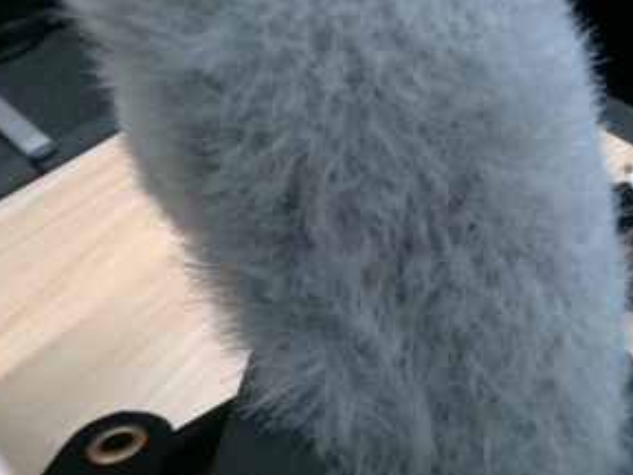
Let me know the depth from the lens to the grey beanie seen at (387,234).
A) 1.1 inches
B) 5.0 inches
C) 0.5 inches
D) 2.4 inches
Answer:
D
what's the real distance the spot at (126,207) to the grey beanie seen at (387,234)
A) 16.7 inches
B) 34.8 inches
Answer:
A
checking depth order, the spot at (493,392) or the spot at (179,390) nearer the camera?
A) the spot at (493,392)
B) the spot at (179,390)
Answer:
A
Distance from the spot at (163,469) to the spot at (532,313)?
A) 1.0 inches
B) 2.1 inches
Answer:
B
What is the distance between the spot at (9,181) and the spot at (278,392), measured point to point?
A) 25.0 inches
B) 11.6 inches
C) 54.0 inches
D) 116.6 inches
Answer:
C
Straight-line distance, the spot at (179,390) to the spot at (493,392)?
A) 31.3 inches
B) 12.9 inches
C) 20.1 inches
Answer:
B
